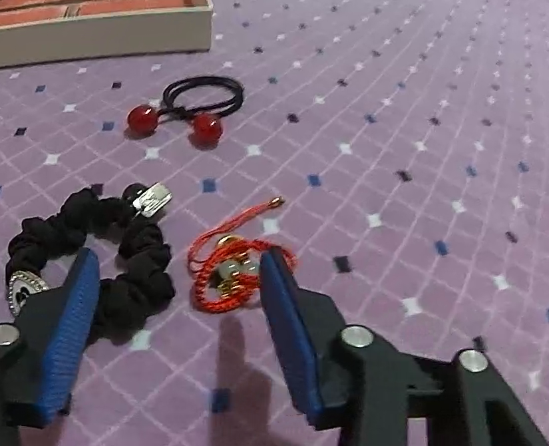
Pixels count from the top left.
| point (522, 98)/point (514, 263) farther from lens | point (522, 98) |
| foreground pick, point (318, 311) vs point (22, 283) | point (318, 311) |
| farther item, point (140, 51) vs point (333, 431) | point (140, 51) |
